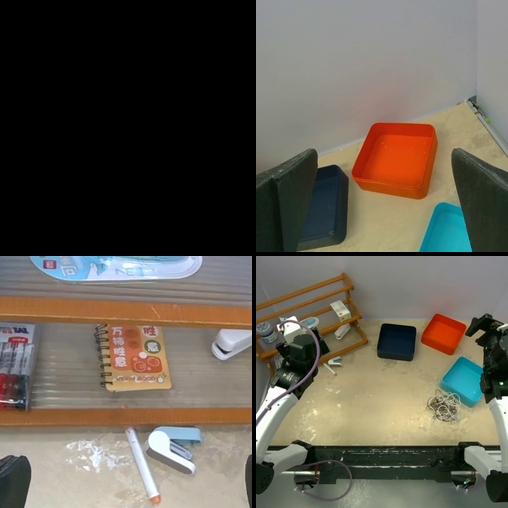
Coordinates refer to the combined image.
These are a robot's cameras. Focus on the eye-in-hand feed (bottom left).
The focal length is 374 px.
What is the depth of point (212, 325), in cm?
34.6
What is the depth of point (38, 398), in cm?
44.1
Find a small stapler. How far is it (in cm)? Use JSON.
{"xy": [172, 447], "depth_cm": 43.5}
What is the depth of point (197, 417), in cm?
44.9
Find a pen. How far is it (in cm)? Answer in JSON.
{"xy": [144, 463], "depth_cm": 43.4}
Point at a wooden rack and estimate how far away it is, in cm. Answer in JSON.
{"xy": [112, 310], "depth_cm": 32.9}
